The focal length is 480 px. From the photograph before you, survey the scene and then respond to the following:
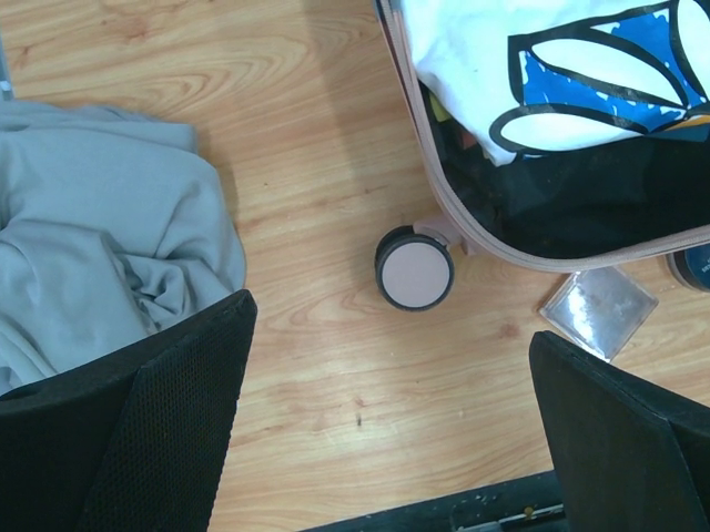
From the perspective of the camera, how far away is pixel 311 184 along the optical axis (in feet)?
1.276

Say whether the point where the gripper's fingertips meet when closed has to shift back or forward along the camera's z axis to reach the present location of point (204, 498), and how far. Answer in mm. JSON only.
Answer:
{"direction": "back", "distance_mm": 31}

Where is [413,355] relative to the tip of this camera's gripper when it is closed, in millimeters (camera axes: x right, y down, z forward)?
(36, 51, 229)

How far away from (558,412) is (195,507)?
9.1 centimetres

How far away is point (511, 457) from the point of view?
14.49 inches

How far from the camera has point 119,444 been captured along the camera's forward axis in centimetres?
8.2

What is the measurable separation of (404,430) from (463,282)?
0.127m

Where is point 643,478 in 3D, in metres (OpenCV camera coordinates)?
(0.049, 0.036, 0.077)

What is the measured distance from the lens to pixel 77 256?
1.027ft

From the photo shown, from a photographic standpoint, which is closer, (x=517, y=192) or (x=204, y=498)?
(x=204, y=498)

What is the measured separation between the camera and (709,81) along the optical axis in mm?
260

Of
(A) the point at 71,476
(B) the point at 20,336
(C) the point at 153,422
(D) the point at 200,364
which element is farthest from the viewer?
(B) the point at 20,336

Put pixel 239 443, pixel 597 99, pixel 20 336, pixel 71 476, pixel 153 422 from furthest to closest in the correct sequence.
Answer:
pixel 239 443, pixel 20 336, pixel 597 99, pixel 153 422, pixel 71 476

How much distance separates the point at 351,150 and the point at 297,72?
0.077m

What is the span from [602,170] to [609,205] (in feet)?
0.094

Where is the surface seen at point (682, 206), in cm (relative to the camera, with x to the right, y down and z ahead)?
(21.8, -4.0, 30.0)

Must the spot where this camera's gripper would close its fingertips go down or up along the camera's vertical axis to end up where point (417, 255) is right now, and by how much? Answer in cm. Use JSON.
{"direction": "up", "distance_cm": 2.7}

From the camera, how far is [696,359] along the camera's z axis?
0.357m

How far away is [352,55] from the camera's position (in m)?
0.389

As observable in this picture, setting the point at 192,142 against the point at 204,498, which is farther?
the point at 192,142

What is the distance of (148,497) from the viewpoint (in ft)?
0.299

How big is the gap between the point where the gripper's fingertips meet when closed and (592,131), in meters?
0.200

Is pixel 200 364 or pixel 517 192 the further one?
pixel 517 192

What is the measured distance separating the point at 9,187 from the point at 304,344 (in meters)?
0.225

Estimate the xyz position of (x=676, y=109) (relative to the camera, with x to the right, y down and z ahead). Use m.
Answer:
(0.186, -0.091, 0.261)

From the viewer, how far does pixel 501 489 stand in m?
0.372

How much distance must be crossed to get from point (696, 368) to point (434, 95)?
29.7 centimetres
